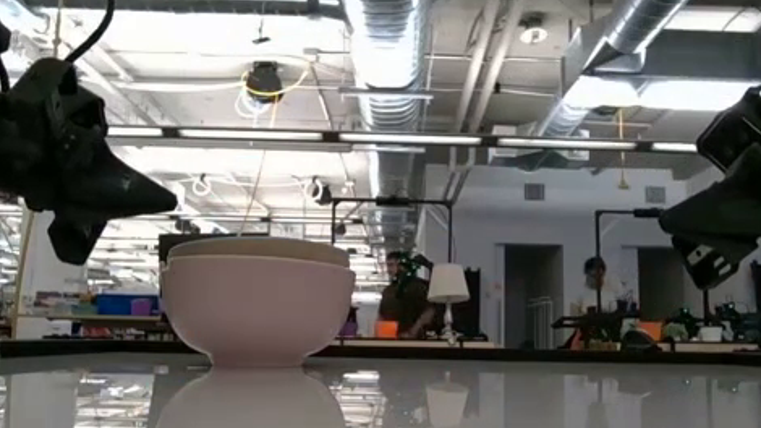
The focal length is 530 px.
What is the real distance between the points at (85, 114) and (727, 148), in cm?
52.8
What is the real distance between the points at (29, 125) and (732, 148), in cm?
50.4
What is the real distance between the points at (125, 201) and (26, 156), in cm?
7.1
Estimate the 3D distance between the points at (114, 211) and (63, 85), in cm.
9.8
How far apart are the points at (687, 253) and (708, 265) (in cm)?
1.9
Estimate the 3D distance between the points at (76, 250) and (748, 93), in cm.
55.7
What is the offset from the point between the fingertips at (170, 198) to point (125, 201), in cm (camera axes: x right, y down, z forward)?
-3.1, 0.5, -1.2
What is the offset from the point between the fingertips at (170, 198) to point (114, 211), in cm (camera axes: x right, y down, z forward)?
-4.1, 1.3, -1.3
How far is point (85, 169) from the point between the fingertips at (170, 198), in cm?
6.4
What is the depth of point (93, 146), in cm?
41.7
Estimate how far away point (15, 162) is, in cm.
38.7
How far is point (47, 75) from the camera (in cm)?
35.3
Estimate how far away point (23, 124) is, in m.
0.349
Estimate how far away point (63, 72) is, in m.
0.363
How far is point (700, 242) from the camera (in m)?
0.374
